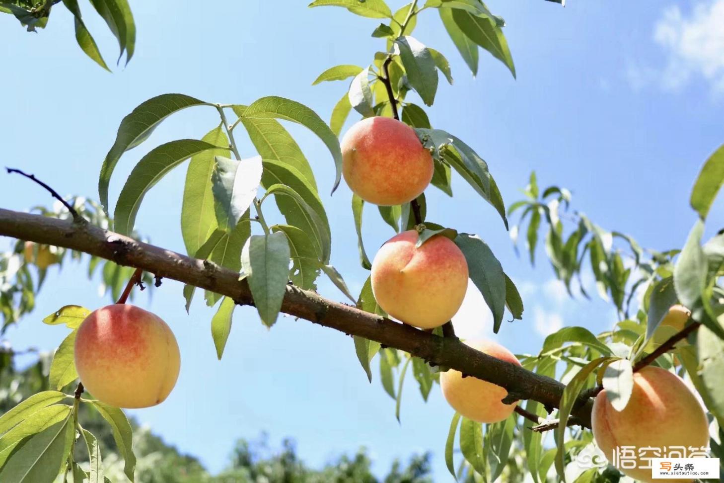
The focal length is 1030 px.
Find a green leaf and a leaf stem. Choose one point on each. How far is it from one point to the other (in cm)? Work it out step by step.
Green leaf: pixel (201, 193), depth ≈ 75.4 cm
Leaf stem: pixel (229, 131), depth ≈ 72.8 cm
Difference in the image plane ≈ 4.8 cm
Depth difference = 75.4 − 72.8 = 2.6 cm
Total distance = √(difference in the image plane² + depth difference²) = √(4.8² + 2.6²) = 5.5 cm
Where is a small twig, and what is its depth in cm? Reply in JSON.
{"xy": [51, 193], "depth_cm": 63.1}
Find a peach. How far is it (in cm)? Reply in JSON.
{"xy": [126, 356], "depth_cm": 67.8}
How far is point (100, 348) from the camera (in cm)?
67.5
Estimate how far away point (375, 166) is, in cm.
71.8
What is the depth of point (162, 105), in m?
0.704
